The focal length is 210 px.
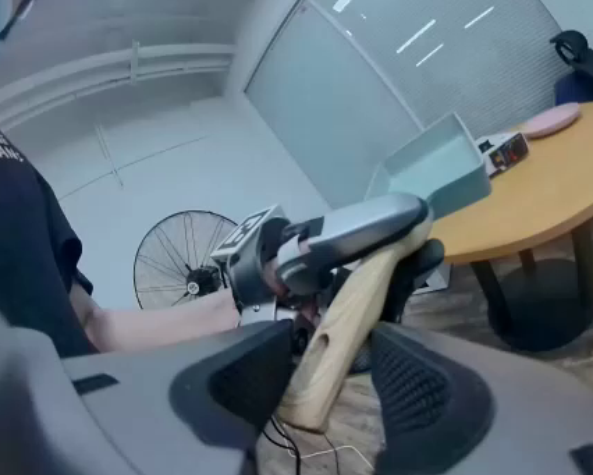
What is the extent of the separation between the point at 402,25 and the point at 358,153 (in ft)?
3.10

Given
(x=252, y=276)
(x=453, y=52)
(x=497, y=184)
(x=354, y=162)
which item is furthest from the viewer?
(x=354, y=162)

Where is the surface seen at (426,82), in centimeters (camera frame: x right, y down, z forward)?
(75.9, -93.6, 91.5)

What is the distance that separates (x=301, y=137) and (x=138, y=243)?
5.091ft

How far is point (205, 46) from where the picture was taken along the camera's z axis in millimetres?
1466

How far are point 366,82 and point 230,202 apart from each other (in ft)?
4.51

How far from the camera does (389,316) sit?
0.14 metres

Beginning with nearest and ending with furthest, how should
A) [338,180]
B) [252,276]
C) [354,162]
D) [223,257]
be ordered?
1. [252,276]
2. [223,257]
3. [354,162]
4. [338,180]

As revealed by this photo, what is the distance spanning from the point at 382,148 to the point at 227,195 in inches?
50.26

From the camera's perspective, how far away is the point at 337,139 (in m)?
1.54

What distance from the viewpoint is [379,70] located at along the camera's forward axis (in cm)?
104.7

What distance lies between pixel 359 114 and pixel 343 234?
1538 millimetres

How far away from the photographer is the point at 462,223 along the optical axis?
0.41m

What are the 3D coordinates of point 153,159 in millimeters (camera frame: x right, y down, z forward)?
(-1233, -626, 1595)

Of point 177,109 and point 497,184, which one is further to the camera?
point 177,109

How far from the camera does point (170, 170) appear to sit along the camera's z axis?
162.5 cm

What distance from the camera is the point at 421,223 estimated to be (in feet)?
0.35

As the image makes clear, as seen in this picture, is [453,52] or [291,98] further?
[291,98]

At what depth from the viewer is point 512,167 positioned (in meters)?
0.39

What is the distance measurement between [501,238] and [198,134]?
7.267 ft

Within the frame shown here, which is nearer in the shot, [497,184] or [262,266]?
[262,266]

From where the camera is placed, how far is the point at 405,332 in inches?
3.54

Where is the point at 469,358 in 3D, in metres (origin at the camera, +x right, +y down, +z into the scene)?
(0.060, 0.046, 0.055)
